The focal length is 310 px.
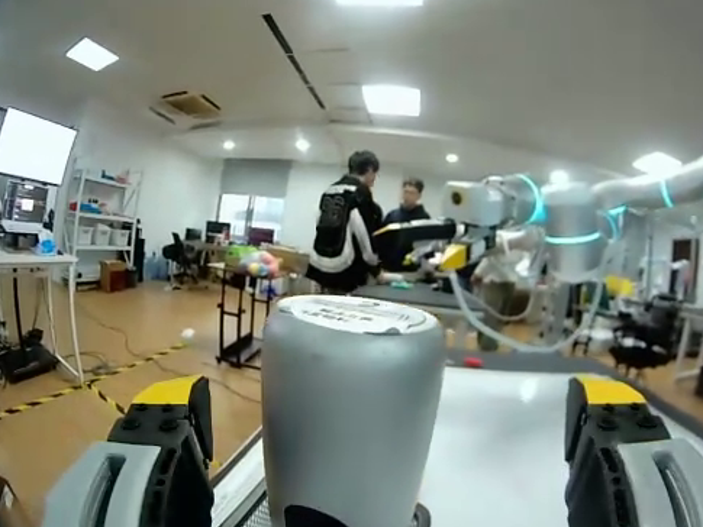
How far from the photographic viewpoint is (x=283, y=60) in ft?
7.82

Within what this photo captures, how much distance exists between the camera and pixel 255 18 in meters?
1.75

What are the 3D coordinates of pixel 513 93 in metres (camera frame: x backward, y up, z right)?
(-2.317, 1.647, 1.517)

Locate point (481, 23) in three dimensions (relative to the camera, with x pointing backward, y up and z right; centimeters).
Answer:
(-153.2, 170.6, 86.1)

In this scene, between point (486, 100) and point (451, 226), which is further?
point (486, 100)

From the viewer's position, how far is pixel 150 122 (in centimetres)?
375.6

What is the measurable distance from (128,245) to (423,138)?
4.53 metres

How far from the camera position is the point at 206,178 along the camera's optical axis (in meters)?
5.17

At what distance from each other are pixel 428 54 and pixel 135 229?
175.81 inches

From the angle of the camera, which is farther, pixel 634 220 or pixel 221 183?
pixel 221 183

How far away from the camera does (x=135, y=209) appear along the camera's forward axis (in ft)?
12.59

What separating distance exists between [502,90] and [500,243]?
1921 mm

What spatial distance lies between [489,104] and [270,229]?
12.519ft

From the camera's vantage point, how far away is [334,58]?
233.6 centimetres

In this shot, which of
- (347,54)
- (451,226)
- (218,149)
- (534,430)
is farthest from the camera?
(218,149)

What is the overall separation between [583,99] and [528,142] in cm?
128.6

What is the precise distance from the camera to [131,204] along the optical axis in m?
3.75

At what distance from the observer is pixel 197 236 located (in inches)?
203.32

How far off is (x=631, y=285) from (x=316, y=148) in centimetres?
549.2

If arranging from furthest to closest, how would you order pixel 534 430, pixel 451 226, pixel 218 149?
1. pixel 218 149
2. pixel 451 226
3. pixel 534 430

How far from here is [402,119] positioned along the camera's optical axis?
3.46m

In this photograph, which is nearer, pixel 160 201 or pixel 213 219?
pixel 160 201

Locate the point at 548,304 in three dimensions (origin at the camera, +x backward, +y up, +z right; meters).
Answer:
(-2.016, -0.342, 1.512)
